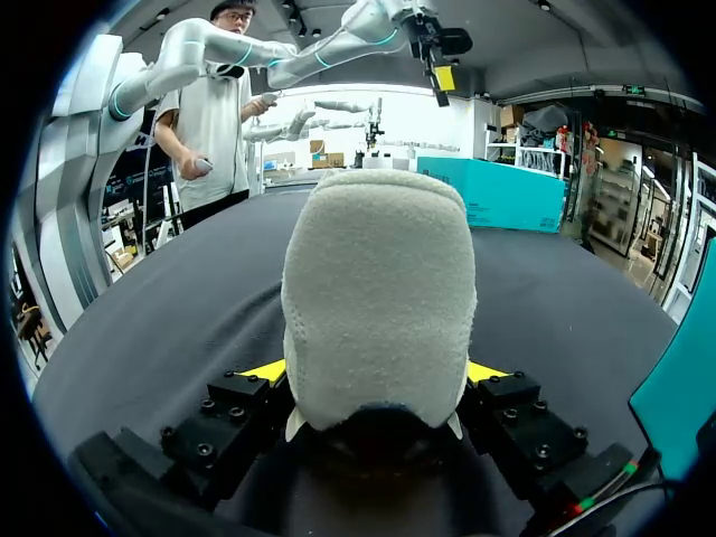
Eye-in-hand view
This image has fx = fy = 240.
1. Which is nearer in depth, the point at (443, 410) or the point at (558, 175)? Reply in plain English.
The point at (443, 410), it seems.
2. Of the point at (217, 203) and the point at (435, 147), which is a longer way from the camera? Reply in plain English.
The point at (435, 147), by depth.
3. please estimate depth for the point at (247, 266)
Report lengths in inches. Reply in plain English.
10.7 inches, roughly.
4. quick q: the shoe @ (375, 303) farther from cam than the point at (499, 90)?
Nope
5. Along the viewing direction, how far away is the point at (322, 304), in inches? Reply in plain English.
2.5 inches from the camera.
